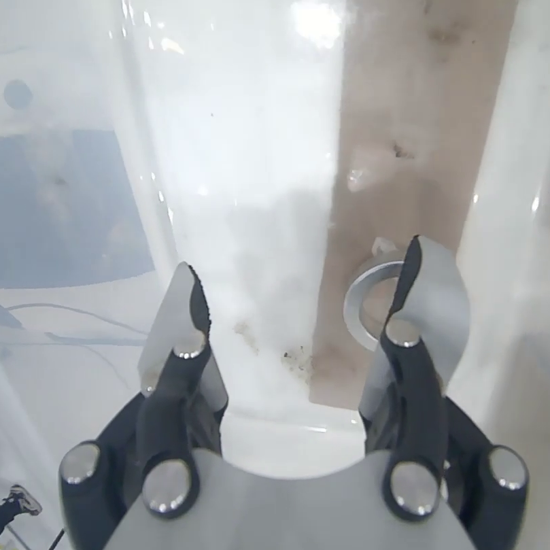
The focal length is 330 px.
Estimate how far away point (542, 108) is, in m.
0.116
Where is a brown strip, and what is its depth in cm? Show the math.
Position in the image: (420, 126)
Endpoints: (335, 172), (474, 186)
Size in the image = sqrt((474 - 335)^2 + (186 - 172)^2) = 140 px
Actual size ≈ 5.7 cm
Depth = focal length * actual size / size in the image = 330 * 5.7 / 140 = 13.4 cm
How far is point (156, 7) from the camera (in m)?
0.125
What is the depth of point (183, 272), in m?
0.115
